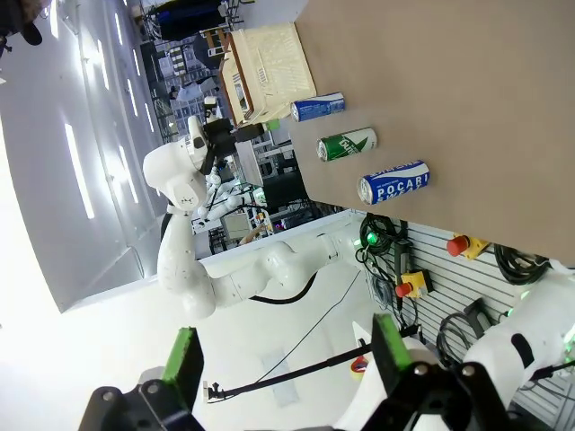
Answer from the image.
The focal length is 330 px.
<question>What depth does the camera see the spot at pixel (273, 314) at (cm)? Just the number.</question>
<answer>158.2</answer>
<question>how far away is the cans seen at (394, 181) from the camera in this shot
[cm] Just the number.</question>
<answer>54.3</answer>
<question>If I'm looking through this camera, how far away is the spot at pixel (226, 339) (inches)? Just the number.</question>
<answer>61.2</answer>
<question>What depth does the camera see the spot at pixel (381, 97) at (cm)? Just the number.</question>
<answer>64.1</answer>
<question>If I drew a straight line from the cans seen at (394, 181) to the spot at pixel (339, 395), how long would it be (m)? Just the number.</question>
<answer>1.454</answer>
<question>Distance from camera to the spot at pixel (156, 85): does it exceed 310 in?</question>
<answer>no</answer>
